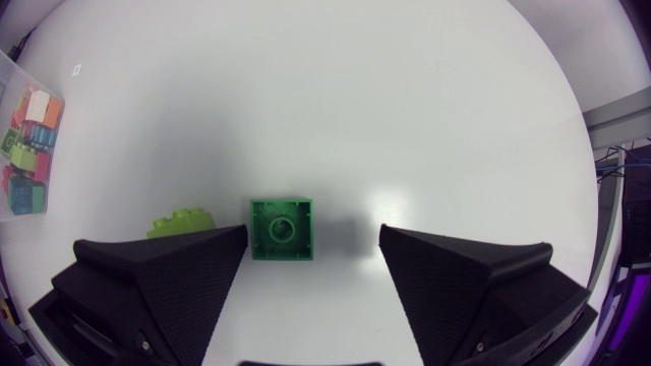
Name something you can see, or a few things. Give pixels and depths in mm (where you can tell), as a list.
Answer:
- light green brick (183,221): 104 mm
- dark green brick (282,229): 120 mm
- container (10,102)

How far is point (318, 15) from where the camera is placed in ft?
0.494

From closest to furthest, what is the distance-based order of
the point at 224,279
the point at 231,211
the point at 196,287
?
1. the point at 196,287
2. the point at 224,279
3. the point at 231,211

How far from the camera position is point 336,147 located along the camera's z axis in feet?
0.460

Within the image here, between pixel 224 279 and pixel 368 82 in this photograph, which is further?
pixel 368 82

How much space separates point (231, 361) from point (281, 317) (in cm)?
6.3

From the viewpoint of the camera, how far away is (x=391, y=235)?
0.096 metres

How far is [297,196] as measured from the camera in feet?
0.447

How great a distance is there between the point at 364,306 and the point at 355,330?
0.021 m

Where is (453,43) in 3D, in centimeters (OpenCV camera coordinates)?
(12.1, -11.3, 15.5)

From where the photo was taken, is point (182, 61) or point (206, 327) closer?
point (206, 327)

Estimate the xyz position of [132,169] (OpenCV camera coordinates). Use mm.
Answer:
(-136, -2, 132)

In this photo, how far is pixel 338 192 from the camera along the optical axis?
13.8 cm

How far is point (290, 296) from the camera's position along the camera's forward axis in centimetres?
13.0

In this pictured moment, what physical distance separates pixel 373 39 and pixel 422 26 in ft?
0.177

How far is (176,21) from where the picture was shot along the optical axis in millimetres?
146

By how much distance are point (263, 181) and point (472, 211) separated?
0.487ft

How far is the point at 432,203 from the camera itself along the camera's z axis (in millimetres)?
140
